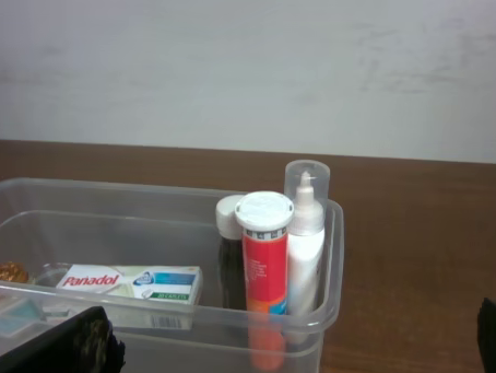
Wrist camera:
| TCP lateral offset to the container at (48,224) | 233 millimeters to the left |
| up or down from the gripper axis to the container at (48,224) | down |
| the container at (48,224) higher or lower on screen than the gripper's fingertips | higher |
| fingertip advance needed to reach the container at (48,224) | 235 millimeters |
